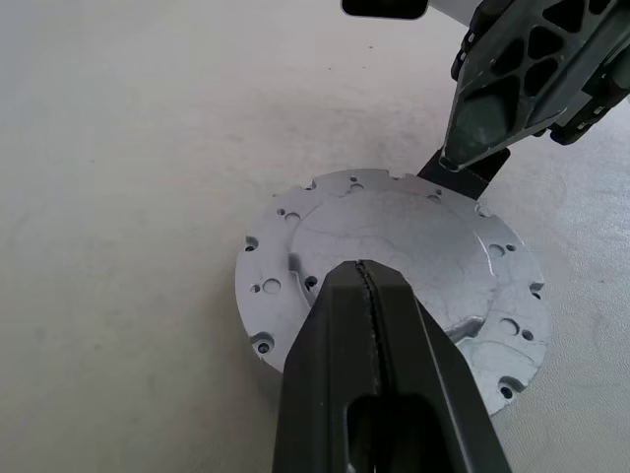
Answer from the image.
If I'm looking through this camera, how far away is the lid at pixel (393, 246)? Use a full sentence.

The camera's distance to the lid at pixel (393, 246) comes out to 123 mm.

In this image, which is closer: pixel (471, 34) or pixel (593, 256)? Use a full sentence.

Of pixel (471, 34) and pixel (593, 256), the lower depth value goes to pixel (471, 34).

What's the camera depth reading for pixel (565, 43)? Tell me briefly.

Pixel (565, 43) lies at roughly 104 mm from the camera.

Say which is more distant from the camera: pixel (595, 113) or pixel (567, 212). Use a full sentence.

Of the pair pixel (595, 113) and pixel (567, 212), the one farther out is pixel (567, 212).

